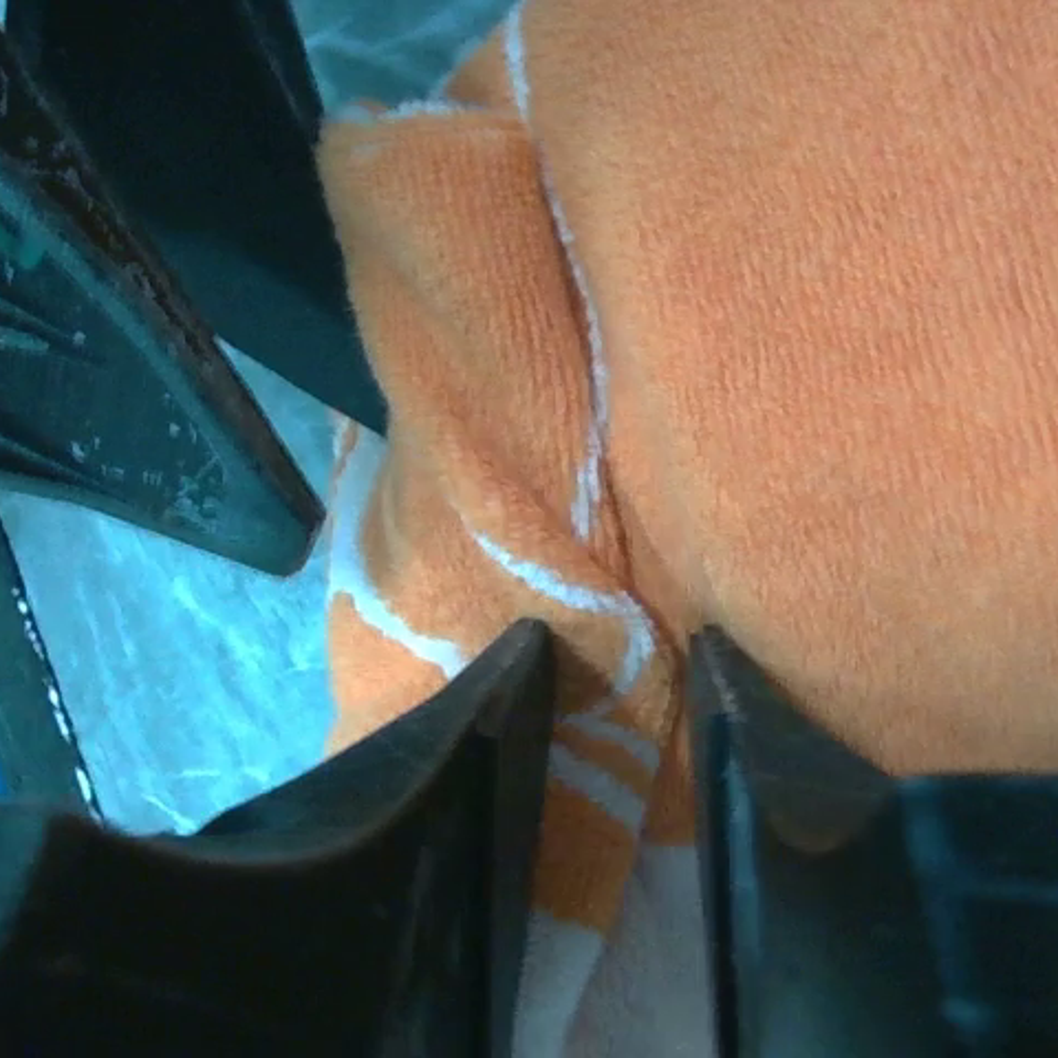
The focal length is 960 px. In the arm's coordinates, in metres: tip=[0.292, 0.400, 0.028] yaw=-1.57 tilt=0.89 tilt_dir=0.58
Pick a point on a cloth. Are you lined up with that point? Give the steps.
Cloth: pixel (975, 342)
Spot straight below the gripper: (621, 644)
Error right in the picture ≈ 0.054 m
Error up in the picture ≈ 0.045 m
Picture right, in the arm's axes = (cos(yaw), sin(yaw)) = (cos(-1.57), sin(-1.57)) = (0.001, -1.000)
Picture up, in the arm's axes = (-sin(yaw), cos(yaw)) = (1.000, 0.001)
Move = error right × picture right + error up × picture up = 0.054 × (0.001, -1.000) + 0.045 × (1.000, 0.001) = (0.045, -0.054) m
Target = tip + move = (0.292, 0.400) + (0.045, -0.054) = (0.337, 0.346) m
Distance to move = √(0.045² + (-0.054)²) = 0.070 m
Lined up (within 0.02 m)? 0.070 ≥ 0.02, so no
